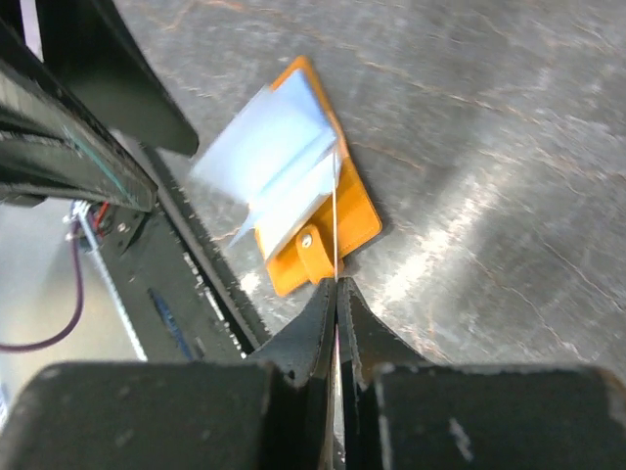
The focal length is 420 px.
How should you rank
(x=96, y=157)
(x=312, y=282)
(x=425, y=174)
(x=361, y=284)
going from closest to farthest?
(x=96, y=157) → (x=425, y=174) → (x=361, y=284) → (x=312, y=282)

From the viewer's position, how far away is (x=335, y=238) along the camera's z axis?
0.941ft

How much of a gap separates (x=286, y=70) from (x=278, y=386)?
0.333m

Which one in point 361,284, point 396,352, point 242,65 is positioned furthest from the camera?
point 242,65

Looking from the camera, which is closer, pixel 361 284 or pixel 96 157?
pixel 96 157

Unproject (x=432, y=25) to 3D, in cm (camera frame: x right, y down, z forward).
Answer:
(7.7, -13.4, 26.5)

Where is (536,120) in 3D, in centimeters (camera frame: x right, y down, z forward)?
(12.3, -6.3, 22.3)

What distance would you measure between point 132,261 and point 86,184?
0.300 metres

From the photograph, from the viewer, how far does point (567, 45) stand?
0.706 ft

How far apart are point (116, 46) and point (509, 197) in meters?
0.211

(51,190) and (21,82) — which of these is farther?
(51,190)

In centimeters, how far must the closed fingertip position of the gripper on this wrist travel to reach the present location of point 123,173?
9.7

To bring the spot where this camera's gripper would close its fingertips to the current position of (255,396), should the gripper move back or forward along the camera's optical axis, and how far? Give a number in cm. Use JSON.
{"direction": "back", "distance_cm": 11.7}

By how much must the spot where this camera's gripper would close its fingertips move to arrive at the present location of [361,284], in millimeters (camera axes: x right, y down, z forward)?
(25, 16, 139)

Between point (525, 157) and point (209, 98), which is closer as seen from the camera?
point (525, 157)

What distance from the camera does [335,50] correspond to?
0.312 meters

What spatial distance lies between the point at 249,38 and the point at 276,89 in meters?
0.071

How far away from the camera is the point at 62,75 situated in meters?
0.206

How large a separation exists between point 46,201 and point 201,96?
345 millimetres

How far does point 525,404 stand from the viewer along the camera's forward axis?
0.030 meters

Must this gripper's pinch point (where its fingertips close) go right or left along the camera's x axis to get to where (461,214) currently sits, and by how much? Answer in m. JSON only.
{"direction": "right", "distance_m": 0.080}

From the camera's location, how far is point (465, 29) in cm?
25.1

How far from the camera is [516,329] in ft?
0.735

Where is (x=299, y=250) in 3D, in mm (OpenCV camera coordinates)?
(-9, 11, 306)

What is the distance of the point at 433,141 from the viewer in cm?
26.0

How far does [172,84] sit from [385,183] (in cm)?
27.8

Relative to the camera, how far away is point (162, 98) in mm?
208
